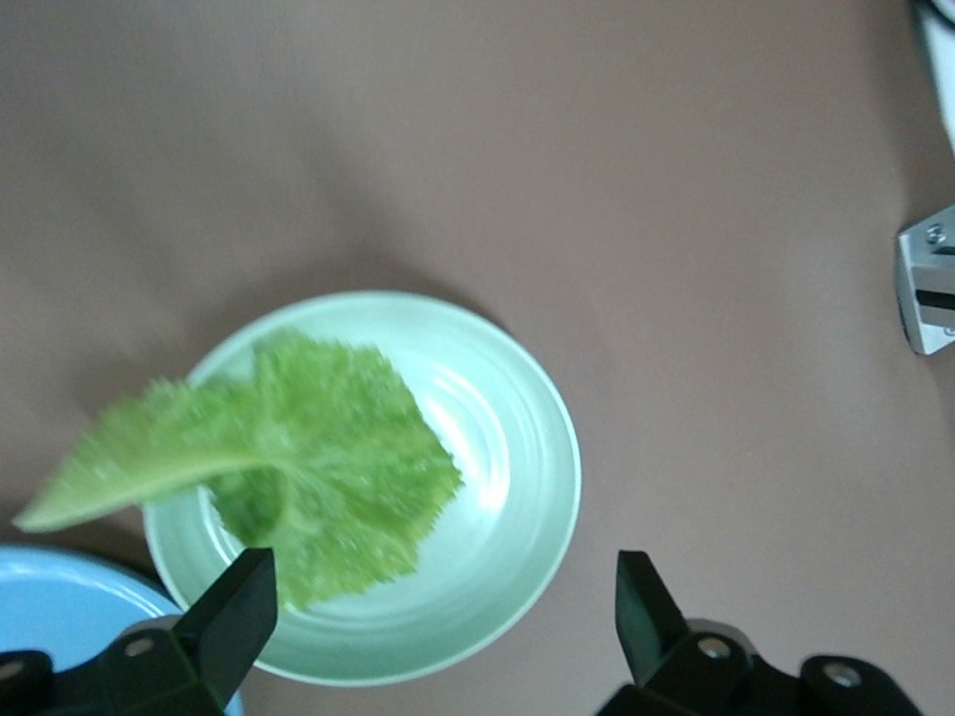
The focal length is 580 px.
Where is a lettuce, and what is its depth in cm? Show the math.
Pixel: (323, 466)
Opposite edges: (105, 412), (442, 509)
Span in pixels = sqrt((442 - 105)^2 + (509 - 412)^2) = 351 px
Actual span ≈ 15.4 cm
Distance = focal length * actual span / span in pixels = 580 * 15.4 / 351 = 25.4 cm
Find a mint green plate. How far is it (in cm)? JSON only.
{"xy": [496, 548], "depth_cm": 30.5}
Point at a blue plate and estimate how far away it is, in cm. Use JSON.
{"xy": [67, 603], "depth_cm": 26.6}
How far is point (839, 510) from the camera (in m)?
0.371
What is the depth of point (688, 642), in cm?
10.7
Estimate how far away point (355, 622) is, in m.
0.300
